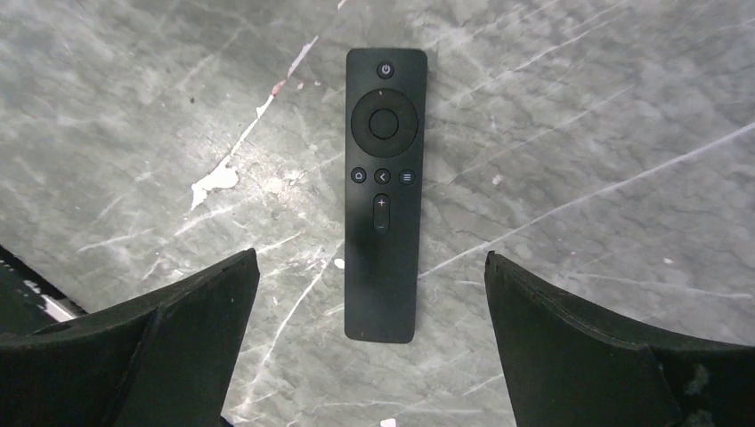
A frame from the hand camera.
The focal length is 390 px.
[INFO] the remote control at (386, 71) physical width: 1.5 inches
[INFO] length of the remote control at (386, 71): 5.9 inches
[INFO] the remote control at (386, 71) z distance from camera: 7.0 inches
